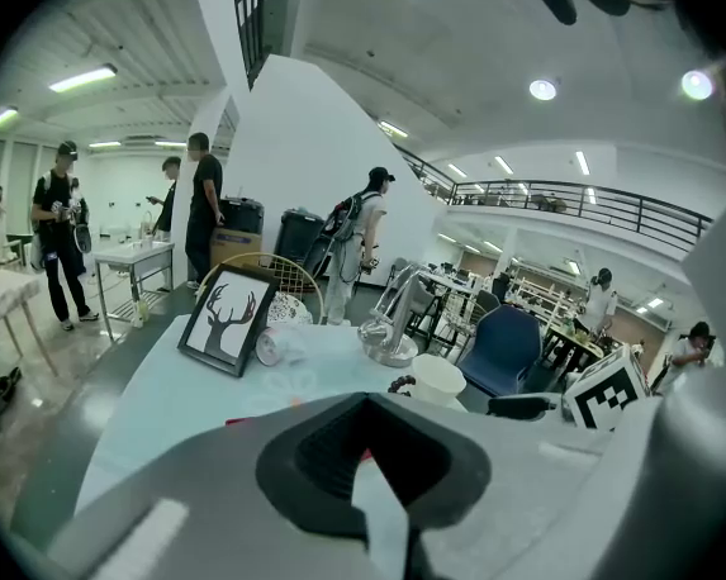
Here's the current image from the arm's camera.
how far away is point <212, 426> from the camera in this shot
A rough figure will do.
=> Close to 0.18m.
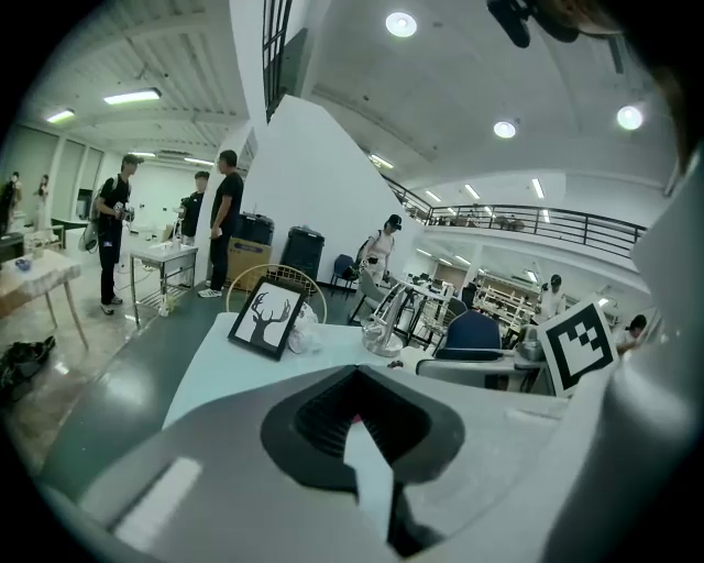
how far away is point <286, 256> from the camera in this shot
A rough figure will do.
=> Close to 2.32m.
